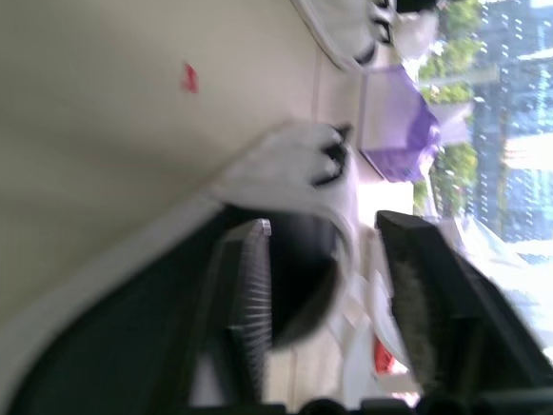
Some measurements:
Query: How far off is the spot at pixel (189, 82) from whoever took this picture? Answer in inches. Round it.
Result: approx. 7 inches
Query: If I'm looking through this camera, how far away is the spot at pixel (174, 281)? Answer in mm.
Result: approx. 123 millimetres
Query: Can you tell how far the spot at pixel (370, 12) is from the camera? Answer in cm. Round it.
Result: approx. 27 centimetres
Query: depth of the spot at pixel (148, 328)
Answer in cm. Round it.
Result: approx. 11 centimetres
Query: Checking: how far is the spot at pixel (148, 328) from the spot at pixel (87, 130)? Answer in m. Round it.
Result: approx. 0.07 metres
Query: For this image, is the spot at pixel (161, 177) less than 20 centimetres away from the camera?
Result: yes
